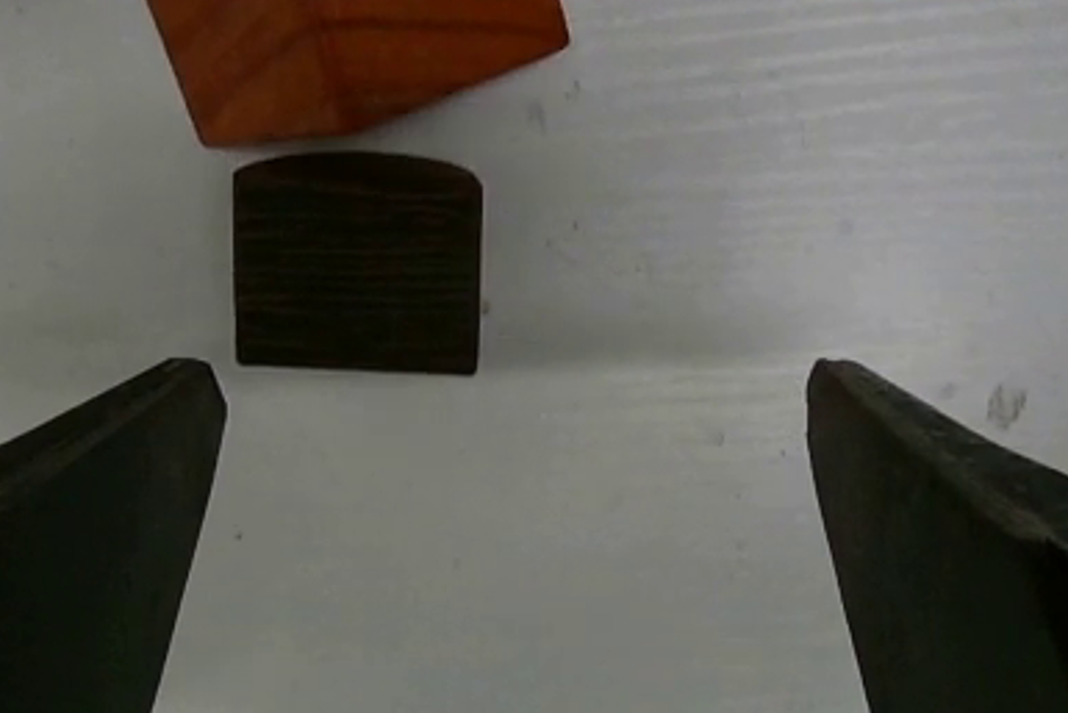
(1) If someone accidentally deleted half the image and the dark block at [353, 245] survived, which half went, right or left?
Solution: right
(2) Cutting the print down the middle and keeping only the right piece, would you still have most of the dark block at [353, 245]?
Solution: no
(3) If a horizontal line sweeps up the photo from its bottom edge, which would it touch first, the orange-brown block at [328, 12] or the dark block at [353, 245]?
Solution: the dark block
